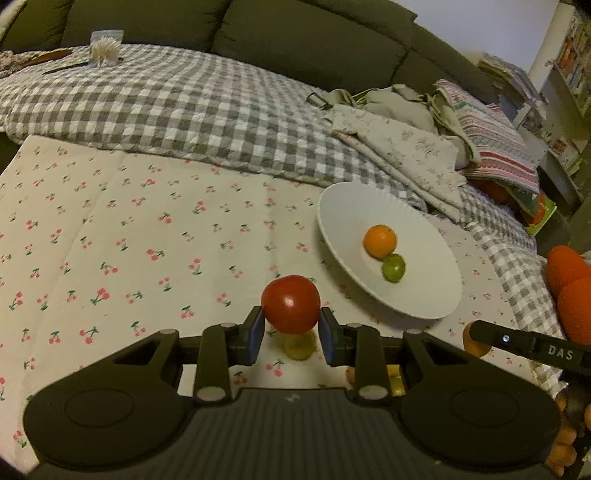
In camera coordinates, pixel (475, 151) has a depth of 21 in.
In camera coordinates, pixel (248, 181) has a depth of 14 in.
In camera coordinates, pixel (355, 148) has a depth of 17 in.
